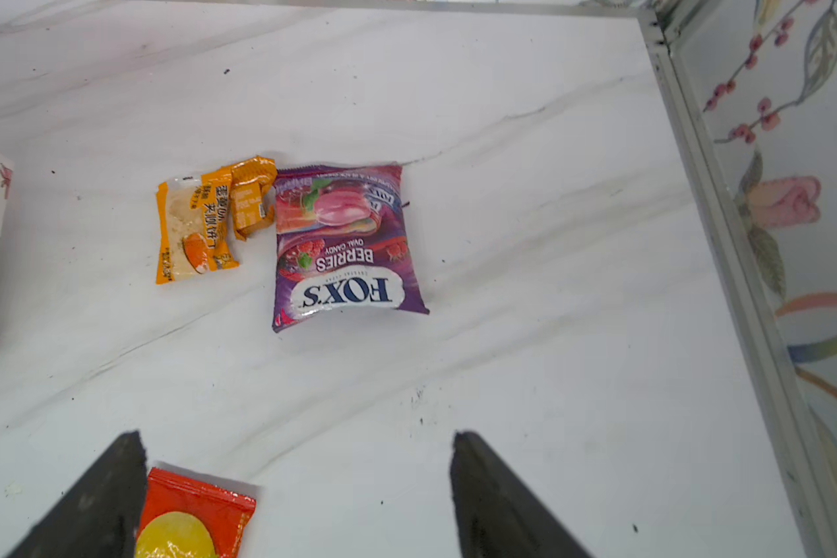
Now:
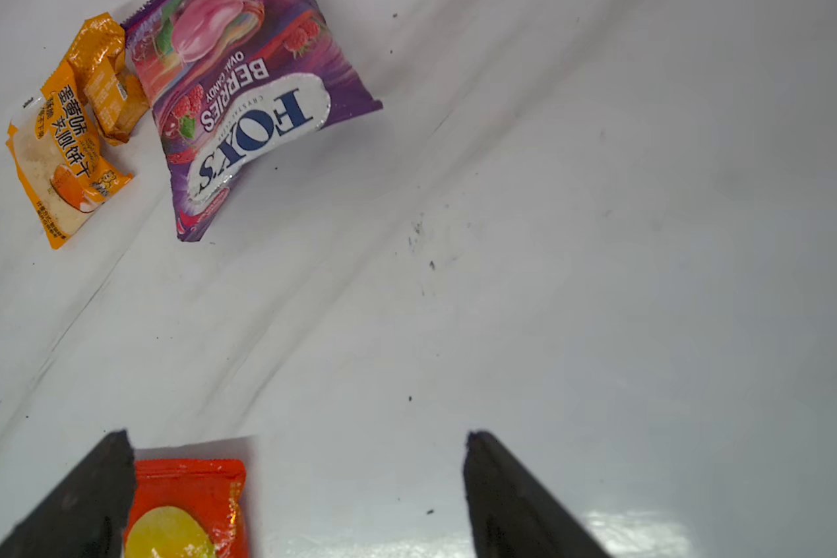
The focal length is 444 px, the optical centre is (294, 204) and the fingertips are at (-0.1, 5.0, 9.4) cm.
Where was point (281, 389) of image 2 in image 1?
[296, 461]
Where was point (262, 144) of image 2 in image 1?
[358, 300]
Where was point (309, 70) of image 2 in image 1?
[396, 271]
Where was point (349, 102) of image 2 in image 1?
[412, 301]
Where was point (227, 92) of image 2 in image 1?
[345, 257]
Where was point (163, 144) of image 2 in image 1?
[279, 260]
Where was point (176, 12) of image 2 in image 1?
[323, 190]
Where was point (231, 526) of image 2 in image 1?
[233, 545]
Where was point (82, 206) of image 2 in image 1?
[198, 267]
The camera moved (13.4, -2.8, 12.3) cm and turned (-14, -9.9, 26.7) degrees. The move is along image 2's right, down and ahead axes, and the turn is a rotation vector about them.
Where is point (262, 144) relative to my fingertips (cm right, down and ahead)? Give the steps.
Match in image 1: (358, 300)
Lens distortion: small
Corrected for the turn = (358, 300) rotated by (14, 9.9, -26.7) degrees = (448, 137)
Shift in x = 448 - 262 = 186 px
Pixels from centre = 448 - 294 = 154 px
Depth = (focal length * move right - pixels from centre * move ahead) / shift = (444 * 13.4 - 154 * 12.3) / 186 = (5949.6 - 1894.2) / 186 = 4055.4 / 186 = 21.8 cm
Right of the camera = (x - centre x) * depth / focal length = (262 - 294) * 21.8 / 444 = -1.6 cm
Down from the camera = (y - centre y) * depth / focal length = (144 - 204) * 21.8 / 444 = -2.9 cm
Offset = (right, down, depth) - fingertips = (-1.6, -2.9, 21.8) - (-0.1, 5.0, 9.4) = (-1.5, -7.9, 12.4) cm
Is that point where the fingertips would close? no
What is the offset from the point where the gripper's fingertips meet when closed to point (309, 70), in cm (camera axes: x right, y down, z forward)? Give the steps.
Match in image 1: (396, 271)
Lens distortion: small
Corrected for the turn = (396, 271) rotated by (14, 9.9, -26.7) degrees = (475, 91)
Shift in x = 475 - 309 = 166 px
Pixels from centre = 475 - 294 = 181 px
Depth = (focal length * move right - pixels from centre * move ahead) / shift = (444 * 13.4 - 181 * 12.3) / 166 = (5949.6 - 2226.3) / 166 = 3723.3 / 166 = 22.4 cm
Right of the camera ~ 0.8 cm
Down from the camera ~ -6.3 cm
Offset = (right, down, depth) - fingertips = (0.8, -6.3, 22.4) - (-0.1, 5.0, 9.4) = (0.9, -11.3, 13.0) cm
Is that point where the fingertips would close? no
